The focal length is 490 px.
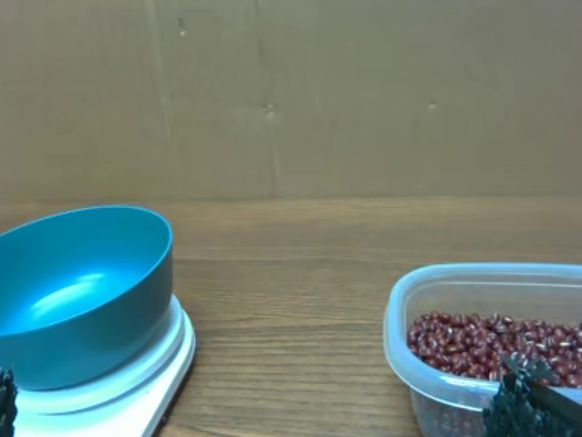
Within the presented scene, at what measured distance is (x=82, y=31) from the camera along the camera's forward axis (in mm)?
607

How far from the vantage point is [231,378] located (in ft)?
1.18

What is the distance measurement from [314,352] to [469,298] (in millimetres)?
120

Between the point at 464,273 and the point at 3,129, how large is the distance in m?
0.67

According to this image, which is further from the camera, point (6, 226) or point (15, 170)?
point (15, 170)

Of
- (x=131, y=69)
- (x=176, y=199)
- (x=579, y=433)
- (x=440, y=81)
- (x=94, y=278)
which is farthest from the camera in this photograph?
(x=176, y=199)

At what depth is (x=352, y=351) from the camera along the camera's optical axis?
377 millimetres

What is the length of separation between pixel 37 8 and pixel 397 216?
1.716 ft

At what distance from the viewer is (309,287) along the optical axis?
45.9 centimetres

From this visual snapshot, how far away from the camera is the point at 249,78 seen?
23.47 inches

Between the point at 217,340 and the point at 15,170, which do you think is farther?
the point at 15,170

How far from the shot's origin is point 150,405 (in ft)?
1.03

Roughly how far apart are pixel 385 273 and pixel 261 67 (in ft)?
0.95

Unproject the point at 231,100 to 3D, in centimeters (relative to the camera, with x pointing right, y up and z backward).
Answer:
(-7.6, 14.7, -61.2)

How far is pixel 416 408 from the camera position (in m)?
0.29

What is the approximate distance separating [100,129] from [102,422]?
46.2cm

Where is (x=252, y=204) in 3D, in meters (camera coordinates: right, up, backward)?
(-0.052, 0.019, -0.645)

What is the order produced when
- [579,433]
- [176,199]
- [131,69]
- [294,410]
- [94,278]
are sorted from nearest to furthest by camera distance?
[579,433], [294,410], [94,278], [131,69], [176,199]

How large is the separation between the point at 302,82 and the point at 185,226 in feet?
0.74

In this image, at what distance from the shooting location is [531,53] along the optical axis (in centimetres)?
52.7

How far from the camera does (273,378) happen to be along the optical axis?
1.171 ft

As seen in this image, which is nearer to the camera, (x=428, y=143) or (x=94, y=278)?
(x=94, y=278)

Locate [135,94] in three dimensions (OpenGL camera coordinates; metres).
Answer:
(-0.204, 0.162, -0.631)
